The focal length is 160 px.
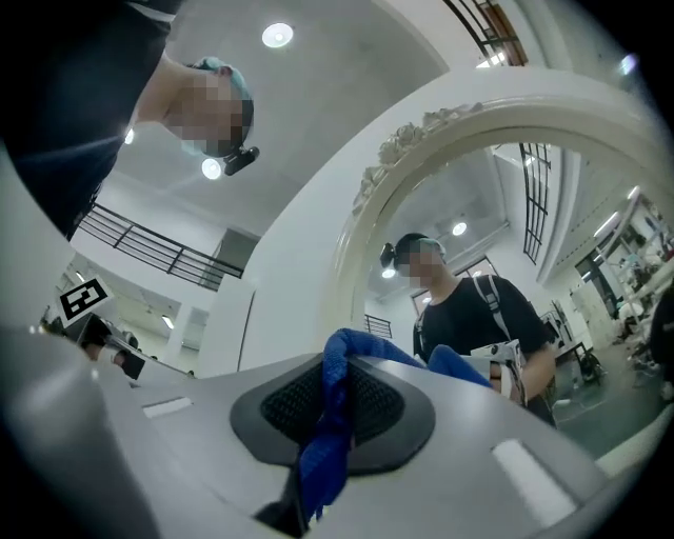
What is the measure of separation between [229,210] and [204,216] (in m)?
0.78

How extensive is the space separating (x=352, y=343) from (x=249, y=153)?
1.478 feet

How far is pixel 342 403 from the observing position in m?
0.09

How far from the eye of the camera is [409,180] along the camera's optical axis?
26.9 centimetres

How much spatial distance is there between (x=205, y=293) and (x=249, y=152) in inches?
136.58

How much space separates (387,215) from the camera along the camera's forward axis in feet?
0.97

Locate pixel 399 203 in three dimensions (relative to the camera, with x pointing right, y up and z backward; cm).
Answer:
(12.7, 13.6, -29.1)

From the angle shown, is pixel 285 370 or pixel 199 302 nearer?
pixel 285 370

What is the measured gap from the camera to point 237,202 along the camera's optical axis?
3660mm

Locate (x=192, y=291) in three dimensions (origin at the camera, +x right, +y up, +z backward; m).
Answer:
(-2.873, -0.384, -2.536)

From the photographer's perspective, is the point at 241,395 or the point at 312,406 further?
the point at 312,406

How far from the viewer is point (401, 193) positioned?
0.28 m

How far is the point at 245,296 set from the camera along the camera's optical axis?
111.2 cm

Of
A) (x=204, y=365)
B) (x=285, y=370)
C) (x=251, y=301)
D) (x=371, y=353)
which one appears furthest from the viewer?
(x=251, y=301)

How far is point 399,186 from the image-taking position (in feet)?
0.90

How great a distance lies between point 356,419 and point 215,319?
1.21m

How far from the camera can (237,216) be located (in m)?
3.86
